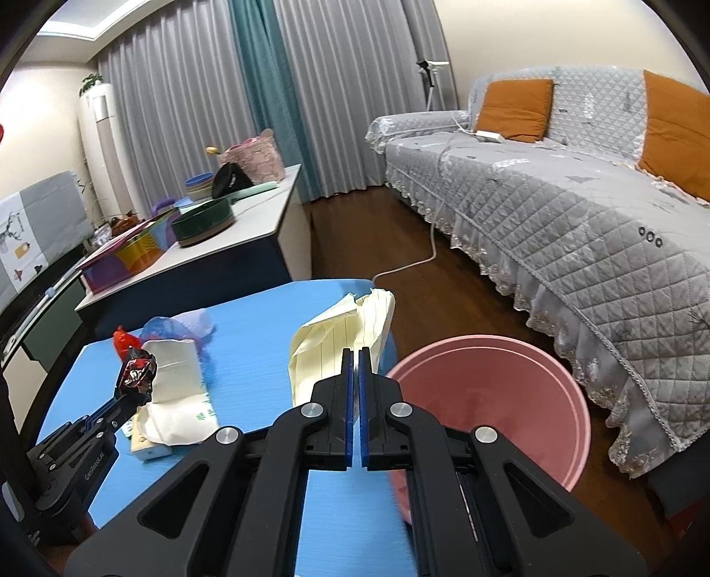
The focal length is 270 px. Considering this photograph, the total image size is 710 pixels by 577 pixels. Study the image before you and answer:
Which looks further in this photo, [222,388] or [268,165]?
[268,165]

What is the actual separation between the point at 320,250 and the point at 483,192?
88.4cm

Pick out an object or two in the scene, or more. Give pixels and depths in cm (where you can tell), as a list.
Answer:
- pink bin [502,400]: 33.1 cm
- white cable [418,263]
- crumpled pale yellow paper [342,342]
- grey quilted sofa [577,231]: 36.2 cm

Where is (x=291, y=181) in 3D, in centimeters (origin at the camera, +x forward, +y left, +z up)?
(85.4, 21.5, 37.3)

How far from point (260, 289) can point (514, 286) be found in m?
0.617

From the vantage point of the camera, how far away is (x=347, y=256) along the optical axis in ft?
4.093

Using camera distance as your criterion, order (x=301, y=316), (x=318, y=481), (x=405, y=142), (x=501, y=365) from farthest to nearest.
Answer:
1. (x=405, y=142)
2. (x=301, y=316)
3. (x=501, y=365)
4. (x=318, y=481)

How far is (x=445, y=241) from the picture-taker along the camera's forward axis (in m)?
1.162

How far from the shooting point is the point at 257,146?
0.817 metres

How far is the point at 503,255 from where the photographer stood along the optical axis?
2.120ft

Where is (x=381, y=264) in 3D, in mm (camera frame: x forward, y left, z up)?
(1122, -110, 112)

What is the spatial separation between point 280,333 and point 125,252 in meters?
0.398

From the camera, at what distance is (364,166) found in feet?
6.898

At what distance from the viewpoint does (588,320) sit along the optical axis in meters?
0.372

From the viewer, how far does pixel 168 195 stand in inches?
73.85

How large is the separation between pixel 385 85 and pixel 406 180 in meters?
1.190

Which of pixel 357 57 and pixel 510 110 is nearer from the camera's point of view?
pixel 510 110

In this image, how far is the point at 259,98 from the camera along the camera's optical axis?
1.632 metres
